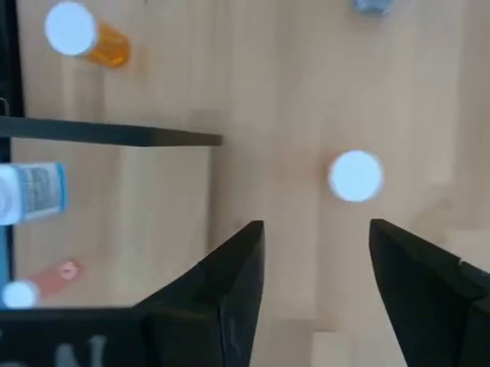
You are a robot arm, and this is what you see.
Range to the white-capped bottle? (Unit: centimetres) Return JSON.
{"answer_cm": 28.7}
Does reaching the white-capped bottle mean moving the hand left or right? Return JSON.
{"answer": "right"}
